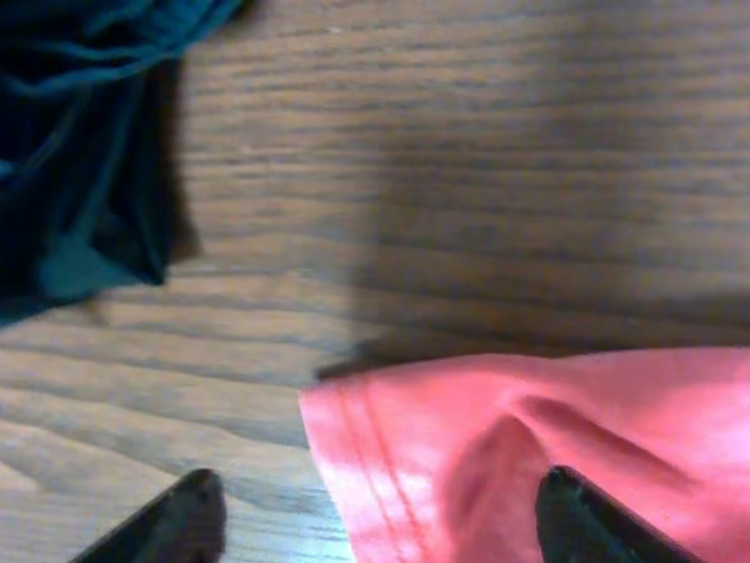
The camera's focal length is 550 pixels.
The gripper lines up with the dark navy denim garment seen at column 5, row 195 by moving to the left.
To line the red cloth seen at column 745, row 442 up with the gripper, the robot's other arm would have to move it in this image to the left.
Toward the red cloth seen at column 745, row 442, the dark navy denim garment seen at column 5, row 195 must move in the image in this vertical direction: down.
